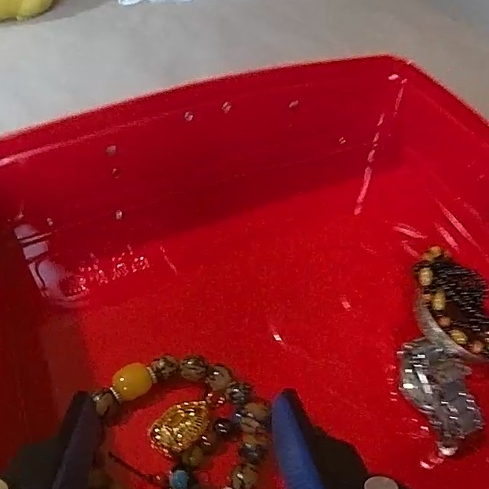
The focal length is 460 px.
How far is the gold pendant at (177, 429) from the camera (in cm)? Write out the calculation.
Real size ~ 2.5 cm
Endpoints: (158, 449), (205, 402)
Apparent size = sqrt((205 - 158)**2 + (449 - 402)**2) = 66 px
Distance from the camera = focal length * real size / apparent size = 460 * 2.5 / 66 = 17.4 cm
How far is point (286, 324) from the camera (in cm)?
20.0
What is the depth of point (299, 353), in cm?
19.1
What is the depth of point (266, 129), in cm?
23.3
